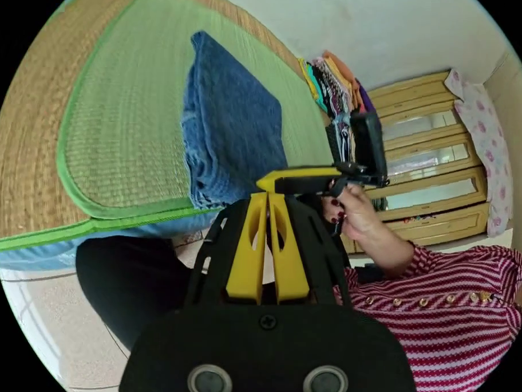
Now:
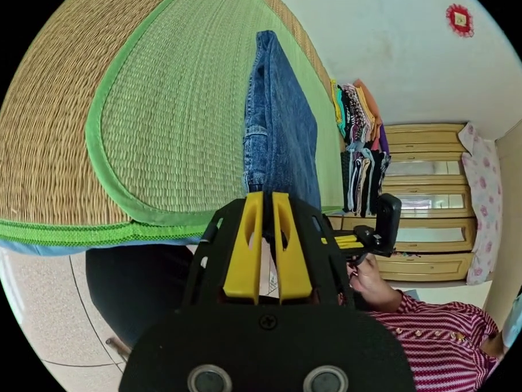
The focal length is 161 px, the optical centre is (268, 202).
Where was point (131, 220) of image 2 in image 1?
[90, 217]
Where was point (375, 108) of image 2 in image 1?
[349, 74]
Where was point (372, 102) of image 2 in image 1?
[344, 69]
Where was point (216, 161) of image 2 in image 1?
[155, 159]
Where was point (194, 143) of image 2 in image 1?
[133, 150]
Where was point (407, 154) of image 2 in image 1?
[399, 114]
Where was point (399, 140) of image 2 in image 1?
[387, 102]
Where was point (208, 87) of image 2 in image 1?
[143, 102]
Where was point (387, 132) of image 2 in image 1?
[372, 97]
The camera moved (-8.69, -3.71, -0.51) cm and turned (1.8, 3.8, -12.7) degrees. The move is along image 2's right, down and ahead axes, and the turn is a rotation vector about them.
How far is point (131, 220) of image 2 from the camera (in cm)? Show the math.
In image 1: (90, 217)
Lens distortion: too large to triangulate
Estimated depth ≈ 10.0 cm
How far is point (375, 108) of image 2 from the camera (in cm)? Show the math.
In image 1: (349, 74)
Lens distortion: too large to triangulate
Estimated depth ≈ 84.2 cm
